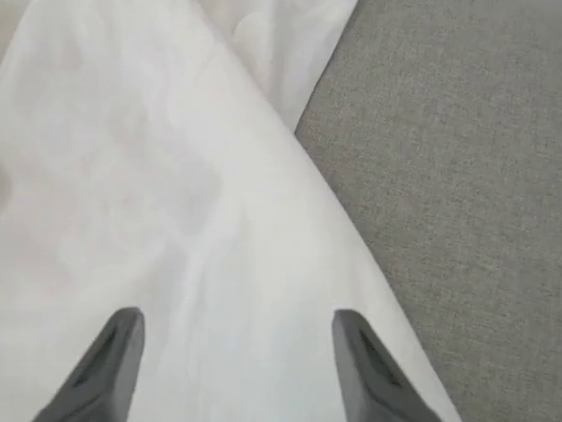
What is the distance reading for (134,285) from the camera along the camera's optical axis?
0.192m

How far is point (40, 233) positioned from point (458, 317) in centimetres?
18.7

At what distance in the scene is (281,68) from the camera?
0.856 feet

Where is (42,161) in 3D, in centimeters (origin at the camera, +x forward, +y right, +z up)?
(21.0, -10.9, 2.3)

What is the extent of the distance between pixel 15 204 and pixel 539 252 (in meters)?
0.240

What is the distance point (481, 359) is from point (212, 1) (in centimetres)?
22.1

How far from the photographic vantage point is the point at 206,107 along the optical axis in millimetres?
216

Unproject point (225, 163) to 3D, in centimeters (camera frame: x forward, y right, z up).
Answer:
(20.7, -2.5, 2.0)

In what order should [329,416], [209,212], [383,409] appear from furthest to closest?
[209,212] → [329,416] → [383,409]

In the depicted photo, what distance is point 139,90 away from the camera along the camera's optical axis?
0.223 meters

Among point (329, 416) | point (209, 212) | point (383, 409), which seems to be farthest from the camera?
point (209, 212)

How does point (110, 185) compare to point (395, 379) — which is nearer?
point (395, 379)

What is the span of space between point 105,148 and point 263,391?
0.129 metres

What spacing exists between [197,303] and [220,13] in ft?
0.524

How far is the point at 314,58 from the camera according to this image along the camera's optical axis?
0.270 meters

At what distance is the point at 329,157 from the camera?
241 millimetres

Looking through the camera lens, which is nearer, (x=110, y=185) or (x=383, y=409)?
(x=383, y=409)

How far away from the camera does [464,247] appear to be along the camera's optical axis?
226 millimetres

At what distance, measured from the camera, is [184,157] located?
21.2 centimetres

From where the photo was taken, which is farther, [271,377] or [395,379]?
[271,377]

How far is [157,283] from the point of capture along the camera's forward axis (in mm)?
193

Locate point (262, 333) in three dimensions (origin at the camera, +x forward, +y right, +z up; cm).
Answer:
(17.9, -0.7, -4.7)
